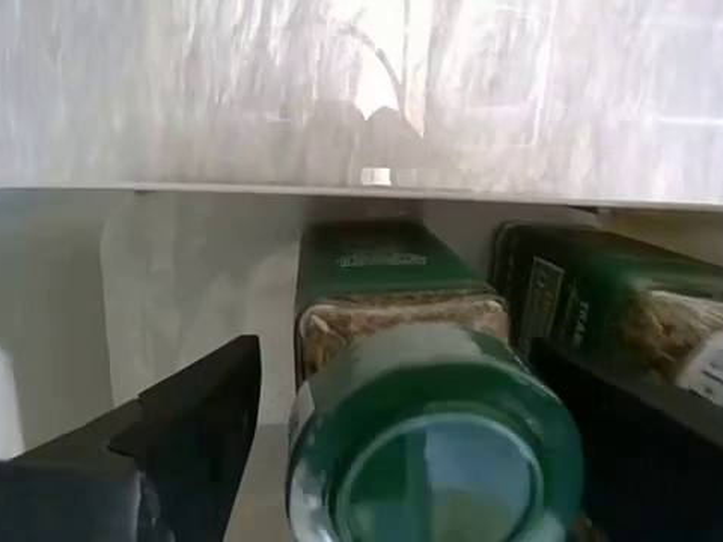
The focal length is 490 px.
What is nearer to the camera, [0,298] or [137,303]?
[0,298]

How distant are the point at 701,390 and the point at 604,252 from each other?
4.7 cm

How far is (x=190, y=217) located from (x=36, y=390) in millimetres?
68

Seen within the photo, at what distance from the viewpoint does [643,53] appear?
17.0 centimetres

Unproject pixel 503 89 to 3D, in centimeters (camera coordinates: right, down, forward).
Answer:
(4.8, -6.2, 16.7)

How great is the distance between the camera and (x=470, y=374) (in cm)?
7.0

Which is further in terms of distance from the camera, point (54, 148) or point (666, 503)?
point (54, 148)

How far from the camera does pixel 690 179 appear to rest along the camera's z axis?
18.2 cm

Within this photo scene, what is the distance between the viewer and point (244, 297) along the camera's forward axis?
0.170 m

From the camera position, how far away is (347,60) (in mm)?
159

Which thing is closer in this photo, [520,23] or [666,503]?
[666,503]

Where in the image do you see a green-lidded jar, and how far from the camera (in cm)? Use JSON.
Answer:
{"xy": [434, 437], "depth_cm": 6.8}

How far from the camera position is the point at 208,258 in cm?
16.6

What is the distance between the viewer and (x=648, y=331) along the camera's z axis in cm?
9.4

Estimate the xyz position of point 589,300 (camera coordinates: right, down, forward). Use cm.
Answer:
(5.2, 0.7, 11.1)

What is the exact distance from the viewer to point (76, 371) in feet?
0.506

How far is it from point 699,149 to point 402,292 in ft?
0.495

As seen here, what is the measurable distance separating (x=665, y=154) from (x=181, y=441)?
188 mm
